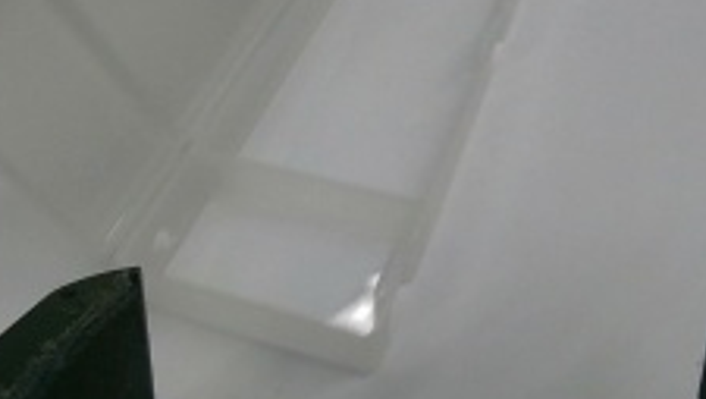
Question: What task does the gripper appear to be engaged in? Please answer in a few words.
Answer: Possibly approaching an open plastic case

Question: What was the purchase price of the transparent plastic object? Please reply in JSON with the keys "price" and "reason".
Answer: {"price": null, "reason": "The price cannot be determined from the photo."}

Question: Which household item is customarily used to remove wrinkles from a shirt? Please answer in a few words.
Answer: A clothes iron

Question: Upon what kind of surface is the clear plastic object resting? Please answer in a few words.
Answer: On a plain, pale surface

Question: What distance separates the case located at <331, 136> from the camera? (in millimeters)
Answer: That's 224mm.

